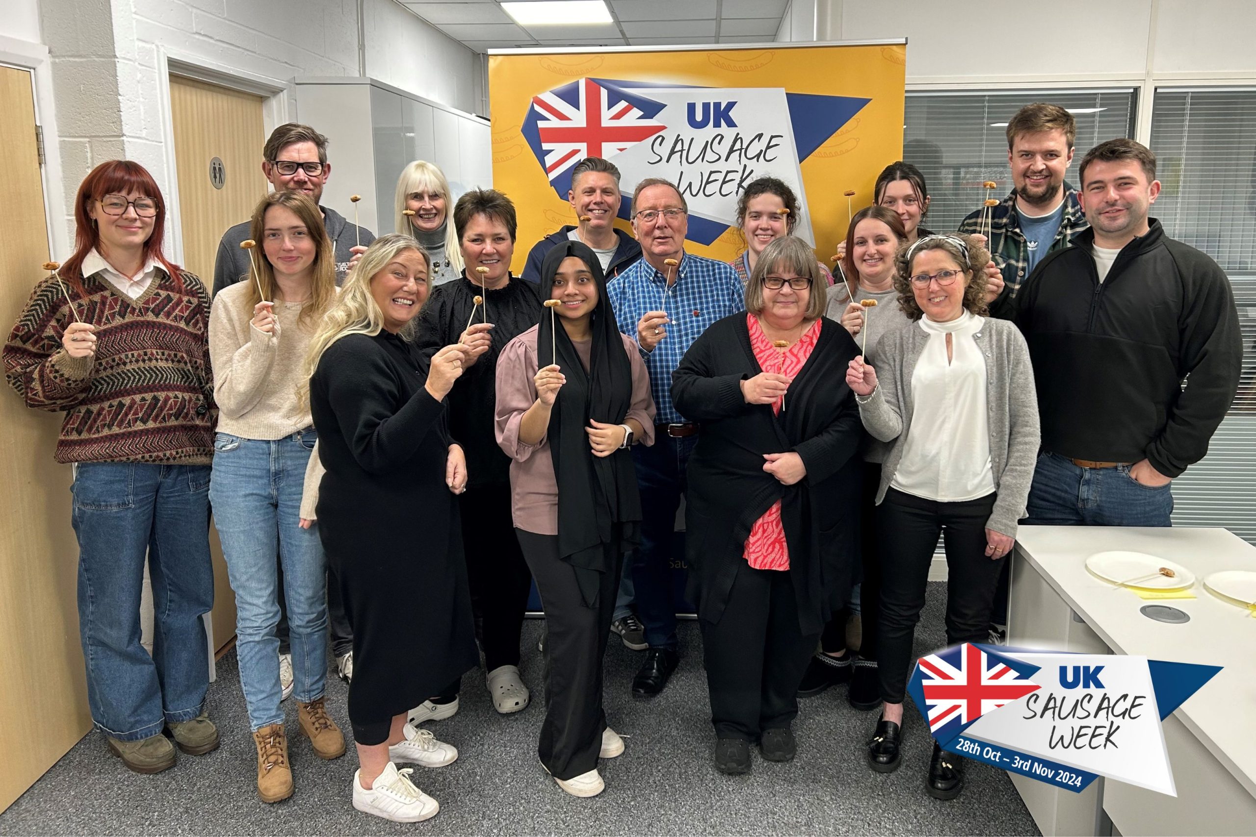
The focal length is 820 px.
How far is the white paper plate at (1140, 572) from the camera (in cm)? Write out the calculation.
Endpoints: (1085, 564), (1195, 579)
Physical size: about 26.6 cm
Apparent size = sqrt((1195 - 1085)^2 + (579 - 564)^2) = 111 px
Distance from the camera = focal length * physical size / apparent size = 820 * 26.6 / 111 = 196.5 cm
